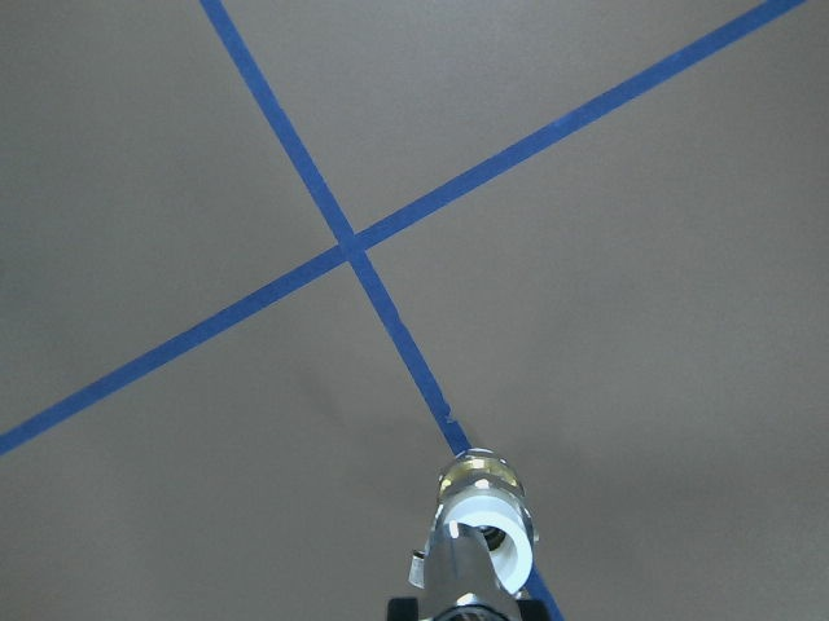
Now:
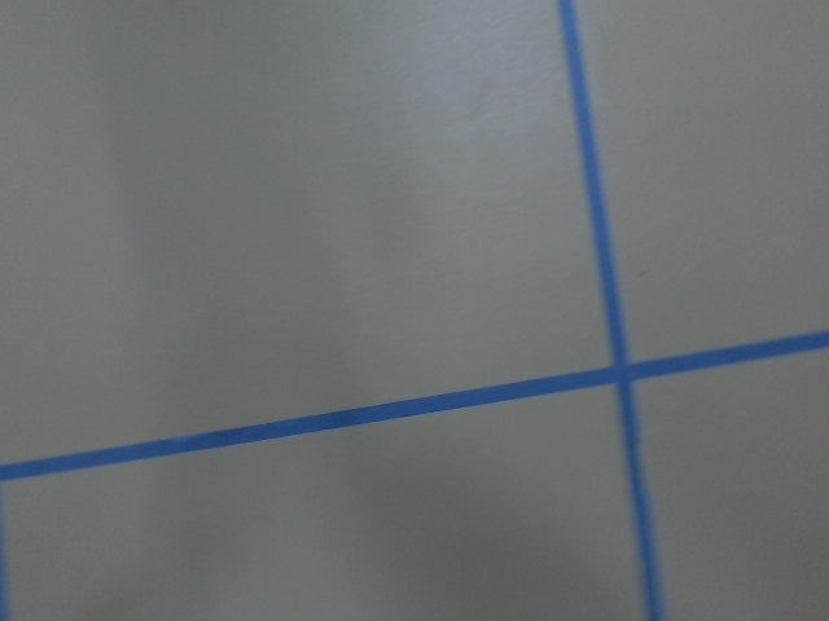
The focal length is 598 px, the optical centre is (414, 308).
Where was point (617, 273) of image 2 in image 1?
out of view
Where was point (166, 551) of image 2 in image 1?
[567, 265]
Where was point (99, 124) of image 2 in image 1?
out of view
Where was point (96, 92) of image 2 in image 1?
out of view
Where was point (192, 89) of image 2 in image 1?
out of view
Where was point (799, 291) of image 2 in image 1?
out of view
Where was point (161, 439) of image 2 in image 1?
[516, 142]
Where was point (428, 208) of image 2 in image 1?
out of view
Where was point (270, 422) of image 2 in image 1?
[636, 77]
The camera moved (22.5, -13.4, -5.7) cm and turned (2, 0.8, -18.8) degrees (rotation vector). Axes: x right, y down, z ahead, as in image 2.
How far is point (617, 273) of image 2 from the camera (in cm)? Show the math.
In image 1: out of view, so can't triangulate
Depth ≈ 35.7 cm
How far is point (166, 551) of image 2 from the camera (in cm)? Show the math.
In image 1: (567, 265)
Lens distortion: small
Corrected for the turn = (567, 265) rotated by (-2, -0.8, 18.8) degrees = (560, 336)
Shift in x = 560 - 166 = 394 px
Pixels from centre = 560 - 414 = 146 px
Depth = (focal length * move right - pixels from centre * move ahead) / shift = (598 * 22.5 - 146 * (-5.7)) / 394 = (13455 - (-832.2)) / 394 = 14287.2 / 394 = 36.3 cm
